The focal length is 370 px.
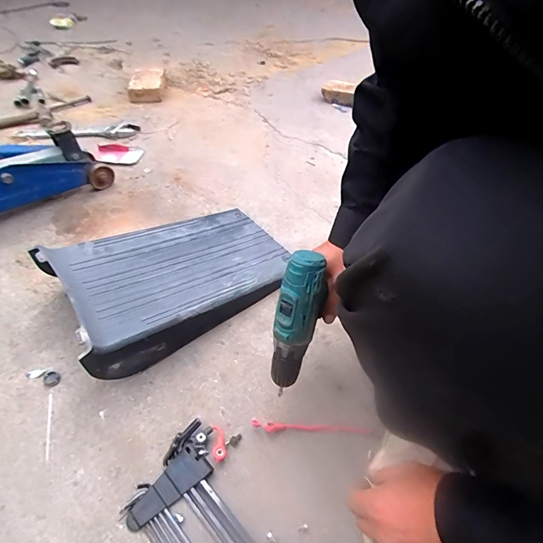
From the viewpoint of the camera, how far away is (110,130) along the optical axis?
1.100m

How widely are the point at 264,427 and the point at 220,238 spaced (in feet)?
1.230

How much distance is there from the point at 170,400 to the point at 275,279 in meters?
0.272

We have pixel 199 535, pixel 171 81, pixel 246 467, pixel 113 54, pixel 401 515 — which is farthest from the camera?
pixel 113 54

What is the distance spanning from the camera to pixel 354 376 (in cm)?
56.0

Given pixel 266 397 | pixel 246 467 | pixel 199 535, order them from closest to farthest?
pixel 199 535, pixel 246 467, pixel 266 397

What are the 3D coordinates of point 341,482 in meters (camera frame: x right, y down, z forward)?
(0.089, 0.269, 0.471)

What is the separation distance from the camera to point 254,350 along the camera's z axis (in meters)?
0.609

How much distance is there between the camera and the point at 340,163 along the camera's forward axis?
3.295 feet

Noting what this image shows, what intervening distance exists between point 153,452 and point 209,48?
6.170 feet

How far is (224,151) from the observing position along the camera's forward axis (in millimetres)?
1051

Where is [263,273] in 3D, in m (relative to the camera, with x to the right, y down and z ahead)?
(-0.015, 0.003, 0.682)

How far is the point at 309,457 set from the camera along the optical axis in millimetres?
490

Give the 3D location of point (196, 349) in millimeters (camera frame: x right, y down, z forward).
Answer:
(-125, 129, 607)

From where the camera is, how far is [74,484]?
1.546 ft

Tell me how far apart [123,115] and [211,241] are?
0.770m

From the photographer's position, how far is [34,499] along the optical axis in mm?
460

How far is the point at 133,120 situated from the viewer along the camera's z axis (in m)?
1.184

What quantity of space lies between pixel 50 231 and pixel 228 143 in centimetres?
54.4

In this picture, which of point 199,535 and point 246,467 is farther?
point 246,467

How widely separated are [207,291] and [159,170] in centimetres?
50.6

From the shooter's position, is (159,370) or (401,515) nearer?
(401,515)
